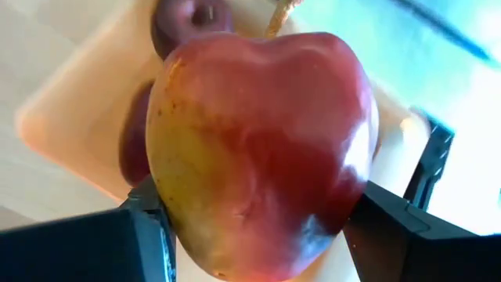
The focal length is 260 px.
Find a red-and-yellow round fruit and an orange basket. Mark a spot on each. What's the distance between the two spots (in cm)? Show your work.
Red-and-yellow round fruit: pixel (258, 149), depth ≈ 6.5 cm
Orange basket: pixel (63, 117), depth ≈ 22.0 cm
Offset in the image plane ≈ 16.5 cm
Depth offset = 22.0 - 6.5 = 15.5 cm
Straight-line distance = √(offset in the image plane² + depth offset²) = √(16.5² + 15.5²) = 22.6 cm
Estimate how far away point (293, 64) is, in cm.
6.9
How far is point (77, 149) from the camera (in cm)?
21.8
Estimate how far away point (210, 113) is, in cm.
6.5
